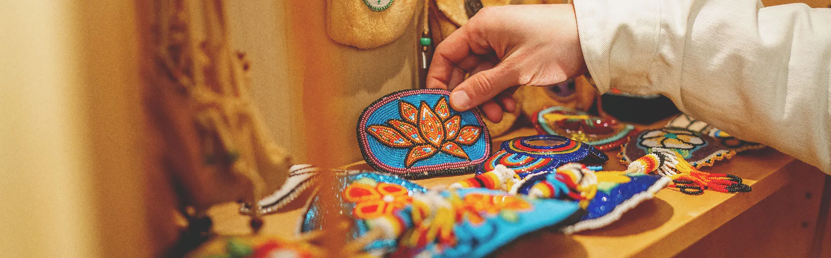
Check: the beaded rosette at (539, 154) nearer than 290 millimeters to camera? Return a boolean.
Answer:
false
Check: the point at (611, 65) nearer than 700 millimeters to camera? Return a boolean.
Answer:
true
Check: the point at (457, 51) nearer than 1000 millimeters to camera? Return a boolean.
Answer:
true
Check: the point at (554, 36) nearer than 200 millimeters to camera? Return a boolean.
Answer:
false
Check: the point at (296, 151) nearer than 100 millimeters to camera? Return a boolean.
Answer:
false
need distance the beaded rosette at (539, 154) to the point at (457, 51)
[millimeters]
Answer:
Best guess: 132 millimeters.
